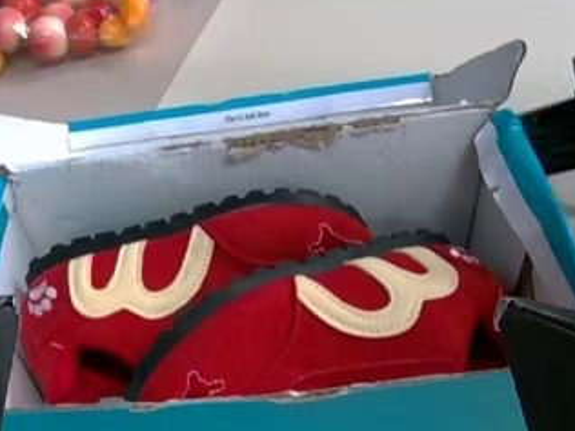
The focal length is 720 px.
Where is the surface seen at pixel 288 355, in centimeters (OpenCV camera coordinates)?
(0.0, 4.8, 24.8)

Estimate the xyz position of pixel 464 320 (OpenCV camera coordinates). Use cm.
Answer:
(6.1, 3.7, 25.7)

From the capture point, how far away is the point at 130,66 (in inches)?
21.54

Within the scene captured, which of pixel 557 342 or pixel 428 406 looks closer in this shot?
pixel 557 342

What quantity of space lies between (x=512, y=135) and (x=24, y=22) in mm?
398

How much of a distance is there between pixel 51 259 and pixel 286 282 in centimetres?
10.5

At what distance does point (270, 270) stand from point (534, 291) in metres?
0.095

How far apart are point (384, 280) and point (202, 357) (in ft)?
0.233

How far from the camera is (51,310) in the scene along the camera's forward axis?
274mm

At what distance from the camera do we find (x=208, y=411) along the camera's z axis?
21.9cm

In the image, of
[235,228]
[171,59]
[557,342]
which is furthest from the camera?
[171,59]

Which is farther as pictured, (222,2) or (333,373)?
(222,2)

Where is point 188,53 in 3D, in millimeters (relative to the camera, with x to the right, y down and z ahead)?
(-76, -123, 556)

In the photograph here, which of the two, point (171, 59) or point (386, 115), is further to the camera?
point (171, 59)

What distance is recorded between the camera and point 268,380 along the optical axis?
0.244m

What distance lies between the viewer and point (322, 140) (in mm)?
309

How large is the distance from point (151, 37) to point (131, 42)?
0.067 feet

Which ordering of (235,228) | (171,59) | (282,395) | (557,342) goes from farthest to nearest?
1. (171,59)
2. (235,228)
3. (282,395)
4. (557,342)

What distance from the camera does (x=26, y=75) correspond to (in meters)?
0.547

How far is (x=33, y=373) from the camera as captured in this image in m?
0.276

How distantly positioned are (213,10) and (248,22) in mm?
40

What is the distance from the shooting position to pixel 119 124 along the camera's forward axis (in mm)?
344

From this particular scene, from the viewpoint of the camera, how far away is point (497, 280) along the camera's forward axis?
279 mm
